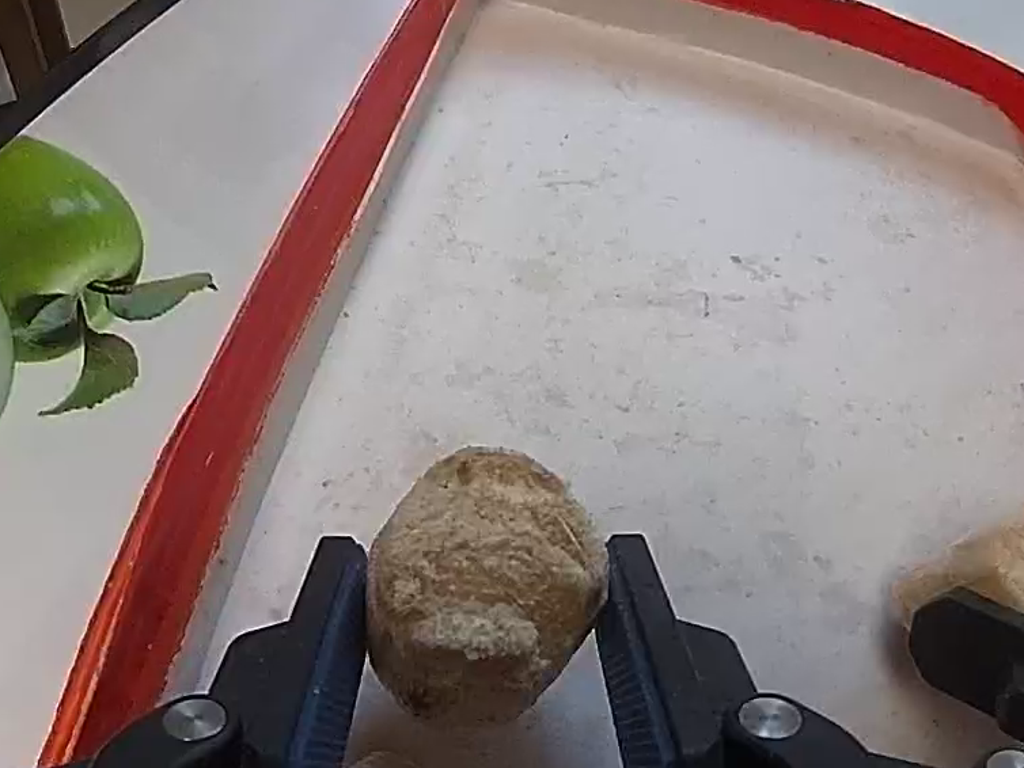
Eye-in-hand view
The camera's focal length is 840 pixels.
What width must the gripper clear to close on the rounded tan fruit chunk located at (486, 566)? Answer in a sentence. The width across the rounded tan fruit chunk located at (486, 566) works out to 3.0 centimeters.
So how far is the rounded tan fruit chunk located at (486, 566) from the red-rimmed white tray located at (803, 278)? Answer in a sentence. distance from the rounded tan fruit chunk located at (486, 566) to the red-rimmed white tray located at (803, 278) is roughly 12.5 centimeters
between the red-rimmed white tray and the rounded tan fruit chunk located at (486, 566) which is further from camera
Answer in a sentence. Between the red-rimmed white tray and the rounded tan fruit chunk located at (486, 566), the greater distance from the camera belongs to the red-rimmed white tray.
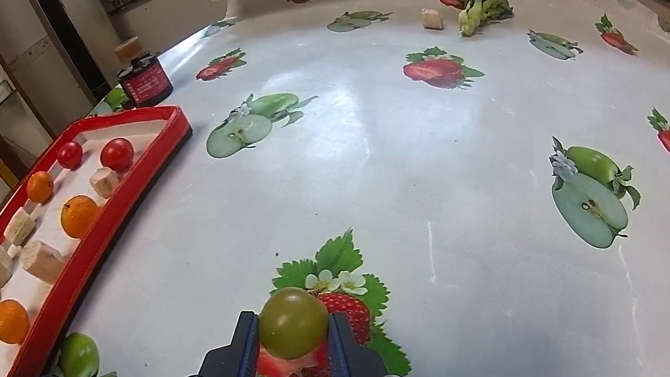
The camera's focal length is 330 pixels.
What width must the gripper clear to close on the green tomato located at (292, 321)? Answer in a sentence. The width across the green tomato located at (292, 321) works out to 2.7 centimeters.
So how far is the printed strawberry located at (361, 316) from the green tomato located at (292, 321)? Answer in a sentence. distance from the printed strawberry located at (361, 316) to the green tomato located at (292, 321) is roughly 4.6 centimeters
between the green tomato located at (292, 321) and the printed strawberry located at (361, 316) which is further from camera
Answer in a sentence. Between the green tomato located at (292, 321) and the printed strawberry located at (361, 316), the greater distance from the camera belongs to the printed strawberry.
